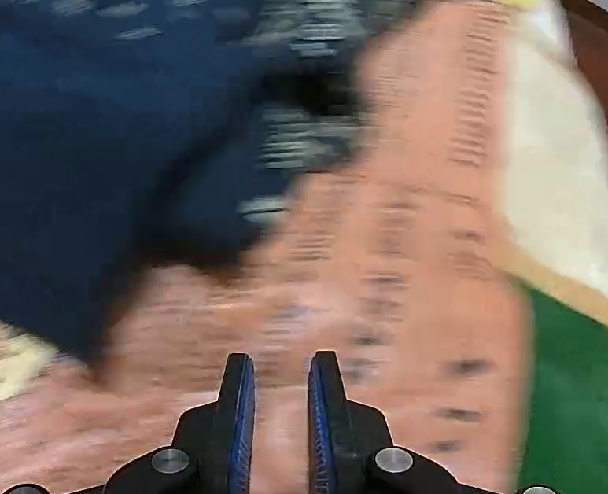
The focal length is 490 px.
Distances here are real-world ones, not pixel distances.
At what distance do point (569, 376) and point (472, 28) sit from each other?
0.766 feet

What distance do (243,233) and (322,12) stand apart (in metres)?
0.126

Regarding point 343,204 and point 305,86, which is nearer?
point 343,204

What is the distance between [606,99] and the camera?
4.198ft

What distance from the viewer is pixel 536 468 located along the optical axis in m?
0.132

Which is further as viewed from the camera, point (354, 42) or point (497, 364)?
point (354, 42)

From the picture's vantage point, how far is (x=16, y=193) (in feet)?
0.436

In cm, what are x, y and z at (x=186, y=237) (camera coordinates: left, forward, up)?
(3.5, 14.2, 0.3)

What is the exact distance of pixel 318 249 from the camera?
15.5 centimetres

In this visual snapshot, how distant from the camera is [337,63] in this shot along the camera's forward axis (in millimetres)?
198

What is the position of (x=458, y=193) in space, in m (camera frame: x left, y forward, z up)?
(-0.074, 0.221, 0.025)

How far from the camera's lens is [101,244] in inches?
5.29

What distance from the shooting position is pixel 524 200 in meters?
0.236

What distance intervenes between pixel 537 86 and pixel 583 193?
0.075m

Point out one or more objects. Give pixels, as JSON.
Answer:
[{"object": "garment", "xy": [26, 149]}]

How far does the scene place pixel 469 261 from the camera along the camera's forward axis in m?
0.169

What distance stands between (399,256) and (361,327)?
0.034 m

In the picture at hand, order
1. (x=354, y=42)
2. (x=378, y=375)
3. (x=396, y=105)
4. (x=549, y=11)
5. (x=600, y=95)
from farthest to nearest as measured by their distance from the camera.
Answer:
(x=600, y=95)
(x=549, y=11)
(x=396, y=105)
(x=354, y=42)
(x=378, y=375)
